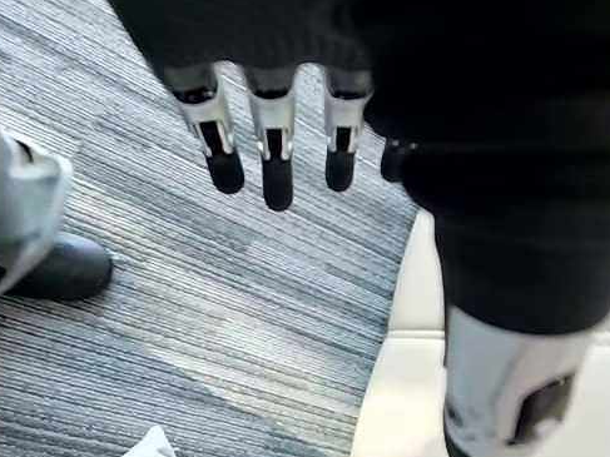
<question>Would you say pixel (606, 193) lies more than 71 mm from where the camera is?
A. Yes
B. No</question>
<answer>B</answer>
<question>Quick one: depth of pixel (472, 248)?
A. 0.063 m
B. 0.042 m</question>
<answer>A</answer>
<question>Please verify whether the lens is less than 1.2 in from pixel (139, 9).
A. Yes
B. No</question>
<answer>B</answer>
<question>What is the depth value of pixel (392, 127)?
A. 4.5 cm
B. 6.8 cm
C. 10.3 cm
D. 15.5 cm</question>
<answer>B</answer>
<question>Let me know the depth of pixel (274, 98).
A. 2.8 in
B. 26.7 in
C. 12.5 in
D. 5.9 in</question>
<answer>D</answer>
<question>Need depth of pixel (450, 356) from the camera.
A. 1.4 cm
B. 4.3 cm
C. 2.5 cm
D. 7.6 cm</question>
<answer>D</answer>
